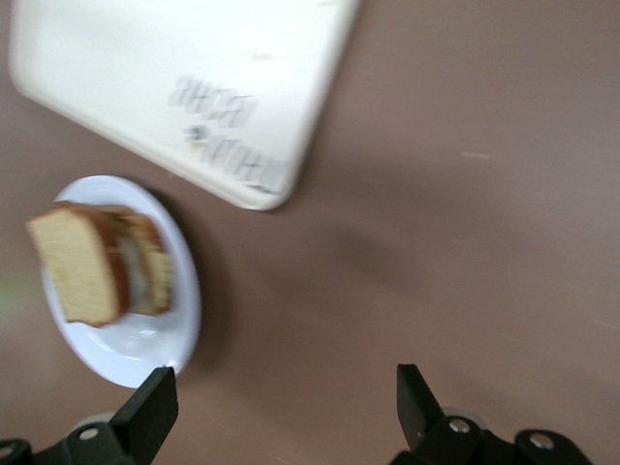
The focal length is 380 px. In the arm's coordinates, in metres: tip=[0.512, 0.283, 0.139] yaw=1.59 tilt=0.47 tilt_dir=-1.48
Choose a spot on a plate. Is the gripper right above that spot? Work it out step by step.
Plate: at (127, 354)
Where the gripper would land: (378, 286)
Gap right in the picture ~ -0.262 m
Gap up in the picture ~ -0.098 m
Picture right, in the arm's axes = (cos(yaw), sin(yaw)) = (cos(1.59), sin(1.59)) = (-0.019, 1.000)
Picture up, in the arm's axes = (-sin(yaw), cos(yaw)) = (-1.000, -0.019)
Move = gap right * picture right + gap up * picture up = -0.262 * (-0.019, 1.000) + (-0.098) * (-1.000, -0.019) = (0.103, -0.260) m
New position = tip + move = (0.512, 0.283) + (0.103, -0.260) = (0.615, 0.023) m
Length of the move = sqrt(0.103**2 + (-0.260)**2) = 0.280 m
Lined up (within 0.02 m)? 0.280 >= 0.02, so no
